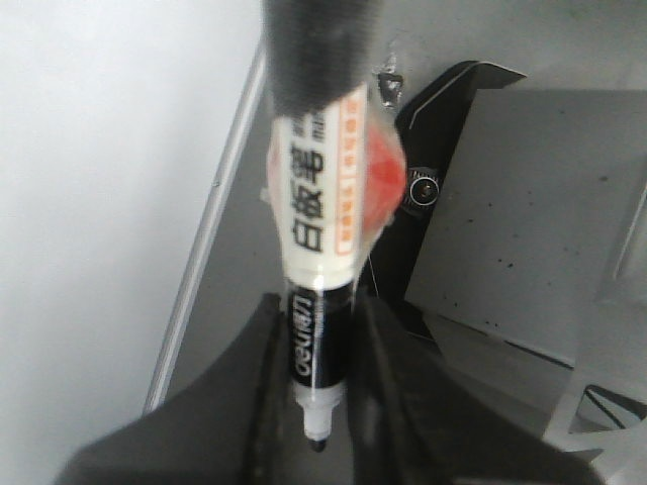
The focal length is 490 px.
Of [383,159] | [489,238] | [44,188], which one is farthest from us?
[489,238]

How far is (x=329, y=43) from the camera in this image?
7.9 centimetres

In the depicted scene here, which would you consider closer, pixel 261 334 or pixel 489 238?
pixel 261 334

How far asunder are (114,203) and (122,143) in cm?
3.4

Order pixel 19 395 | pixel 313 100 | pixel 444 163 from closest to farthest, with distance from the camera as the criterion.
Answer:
1. pixel 313 100
2. pixel 19 395
3. pixel 444 163

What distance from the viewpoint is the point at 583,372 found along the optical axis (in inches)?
18.97

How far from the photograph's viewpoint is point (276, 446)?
81mm

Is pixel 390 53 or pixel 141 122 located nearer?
pixel 141 122

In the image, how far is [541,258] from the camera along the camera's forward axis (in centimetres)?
58.1

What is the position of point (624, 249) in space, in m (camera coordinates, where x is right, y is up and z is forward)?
(0.291, -0.028, 0.485)

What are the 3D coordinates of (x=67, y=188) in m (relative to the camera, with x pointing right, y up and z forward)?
(-0.129, 0.016, 0.251)

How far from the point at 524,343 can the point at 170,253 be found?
430mm

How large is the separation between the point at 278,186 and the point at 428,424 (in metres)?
0.049

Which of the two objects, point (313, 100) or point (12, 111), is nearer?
point (313, 100)

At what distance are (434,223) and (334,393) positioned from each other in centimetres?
74.0

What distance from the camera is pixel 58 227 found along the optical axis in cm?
25.3

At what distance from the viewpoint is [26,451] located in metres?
0.275

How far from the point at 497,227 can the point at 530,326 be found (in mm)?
148

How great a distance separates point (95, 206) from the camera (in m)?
0.268

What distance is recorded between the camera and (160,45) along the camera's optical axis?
270 millimetres

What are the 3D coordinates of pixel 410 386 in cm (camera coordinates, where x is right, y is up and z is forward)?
(1.4, -2.7, 8.1)

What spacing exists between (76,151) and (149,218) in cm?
6.5

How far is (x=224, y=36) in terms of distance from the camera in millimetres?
308
